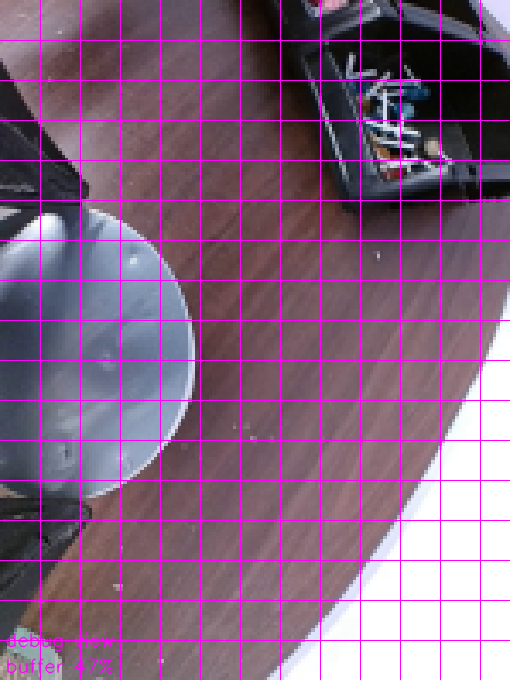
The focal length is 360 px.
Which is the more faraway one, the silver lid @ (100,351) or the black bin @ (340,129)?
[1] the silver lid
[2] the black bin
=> [2] the black bin
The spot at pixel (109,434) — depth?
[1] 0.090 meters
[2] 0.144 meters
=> [1] 0.090 meters
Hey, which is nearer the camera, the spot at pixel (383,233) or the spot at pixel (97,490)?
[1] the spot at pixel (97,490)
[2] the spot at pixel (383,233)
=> [1] the spot at pixel (97,490)
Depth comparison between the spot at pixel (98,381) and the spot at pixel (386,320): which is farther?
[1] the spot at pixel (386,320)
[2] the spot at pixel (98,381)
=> [1] the spot at pixel (386,320)
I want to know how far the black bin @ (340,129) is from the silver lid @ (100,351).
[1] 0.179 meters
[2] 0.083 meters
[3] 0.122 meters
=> [1] 0.179 meters
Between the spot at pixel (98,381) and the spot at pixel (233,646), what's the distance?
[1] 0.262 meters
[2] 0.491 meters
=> [1] 0.262 meters
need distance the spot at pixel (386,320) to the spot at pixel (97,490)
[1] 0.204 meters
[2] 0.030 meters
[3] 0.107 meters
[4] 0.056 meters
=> [1] 0.204 meters
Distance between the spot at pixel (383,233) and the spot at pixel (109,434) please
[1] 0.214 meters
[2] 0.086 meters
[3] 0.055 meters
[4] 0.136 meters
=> [1] 0.214 meters
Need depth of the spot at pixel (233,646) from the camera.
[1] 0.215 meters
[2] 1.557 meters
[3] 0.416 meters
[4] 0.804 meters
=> [1] 0.215 meters
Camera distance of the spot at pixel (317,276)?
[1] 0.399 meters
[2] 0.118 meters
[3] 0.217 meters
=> [3] 0.217 meters
